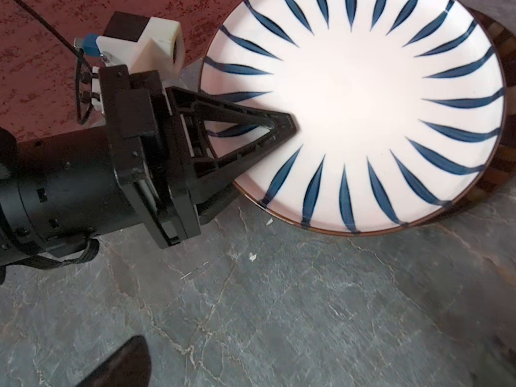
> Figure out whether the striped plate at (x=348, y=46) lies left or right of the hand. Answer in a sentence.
In this image, the striped plate sits on the gripper's right.
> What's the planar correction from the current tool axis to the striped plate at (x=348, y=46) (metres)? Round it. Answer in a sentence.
The alignment correction needed for the striped plate at (x=348, y=46) in the end effector's frame is 0.04 m to the right and 0.05 m up.
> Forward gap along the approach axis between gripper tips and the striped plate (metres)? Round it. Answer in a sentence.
Only counting the approach direction, the striped plate is forward of the fingertip plane by 0.21 m.
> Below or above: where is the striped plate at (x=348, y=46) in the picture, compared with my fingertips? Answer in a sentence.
The striped plate at (x=348, y=46) appears above the fingertips in the picture.
